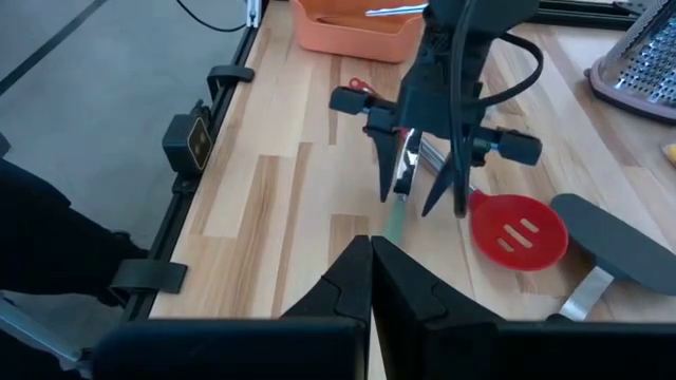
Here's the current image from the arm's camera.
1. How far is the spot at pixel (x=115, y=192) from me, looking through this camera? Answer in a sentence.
In this image, the depth of the spot at pixel (x=115, y=192) is roughly 140.6 cm.
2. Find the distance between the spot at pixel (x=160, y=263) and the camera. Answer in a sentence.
The spot at pixel (x=160, y=263) is at a depth of 29.5 cm.
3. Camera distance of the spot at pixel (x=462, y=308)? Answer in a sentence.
As far as I can tell, the spot at pixel (x=462, y=308) is 6.0 cm from the camera.
